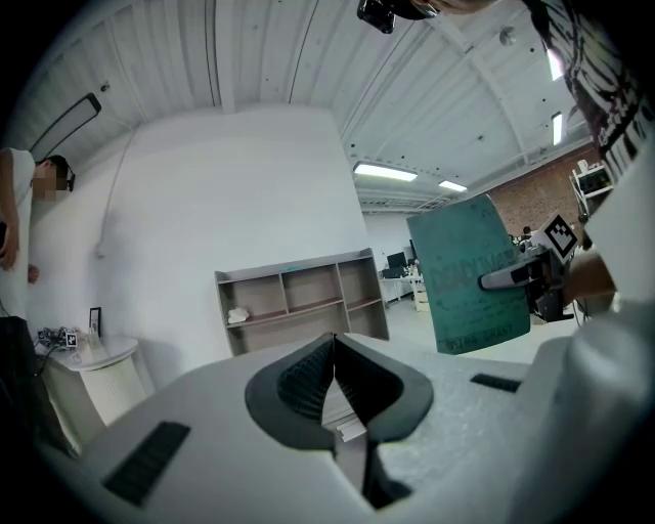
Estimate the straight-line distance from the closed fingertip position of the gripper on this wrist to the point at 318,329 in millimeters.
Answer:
856

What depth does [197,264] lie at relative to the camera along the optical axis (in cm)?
70.0

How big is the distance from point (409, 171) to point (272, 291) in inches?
100.16

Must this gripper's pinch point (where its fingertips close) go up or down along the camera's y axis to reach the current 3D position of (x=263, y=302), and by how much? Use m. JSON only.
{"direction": "down", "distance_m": 0.175}

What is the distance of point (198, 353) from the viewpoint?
622mm

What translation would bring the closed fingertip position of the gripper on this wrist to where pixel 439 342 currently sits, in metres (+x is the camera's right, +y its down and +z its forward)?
(0.178, 0.086, 0.105)

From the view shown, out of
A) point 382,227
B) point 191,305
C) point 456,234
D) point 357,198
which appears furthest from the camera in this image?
point 382,227

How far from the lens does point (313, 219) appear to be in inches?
38.55

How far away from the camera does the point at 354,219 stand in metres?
1.090

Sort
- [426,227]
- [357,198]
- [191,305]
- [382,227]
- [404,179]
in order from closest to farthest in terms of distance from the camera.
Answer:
[426,227] < [191,305] < [357,198] < [404,179] < [382,227]

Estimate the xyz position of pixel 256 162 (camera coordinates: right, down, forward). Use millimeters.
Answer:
(-512, -685, 896)

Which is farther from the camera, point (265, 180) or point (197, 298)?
point (265, 180)

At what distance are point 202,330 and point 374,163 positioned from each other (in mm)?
2398

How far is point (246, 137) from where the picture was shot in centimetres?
89.2

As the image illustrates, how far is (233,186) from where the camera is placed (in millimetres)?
826

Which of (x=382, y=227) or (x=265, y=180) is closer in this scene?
(x=265, y=180)

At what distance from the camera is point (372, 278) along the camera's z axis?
3.190ft

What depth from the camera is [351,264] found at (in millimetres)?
1024

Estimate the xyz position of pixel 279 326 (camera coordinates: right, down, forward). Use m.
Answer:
(-0.288, 0.371, 0.812)

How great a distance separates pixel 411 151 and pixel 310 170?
7.266 feet

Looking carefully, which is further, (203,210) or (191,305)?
(203,210)

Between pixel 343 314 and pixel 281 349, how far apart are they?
0.831 metres

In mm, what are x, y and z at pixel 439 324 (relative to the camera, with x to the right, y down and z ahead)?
(184, 108, 219)

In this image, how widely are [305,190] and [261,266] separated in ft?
1.900

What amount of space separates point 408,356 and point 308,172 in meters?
1.195

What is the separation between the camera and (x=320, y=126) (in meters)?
1.142

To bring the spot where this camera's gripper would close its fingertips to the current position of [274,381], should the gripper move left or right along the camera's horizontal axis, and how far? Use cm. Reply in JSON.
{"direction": "left", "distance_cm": 3.1}
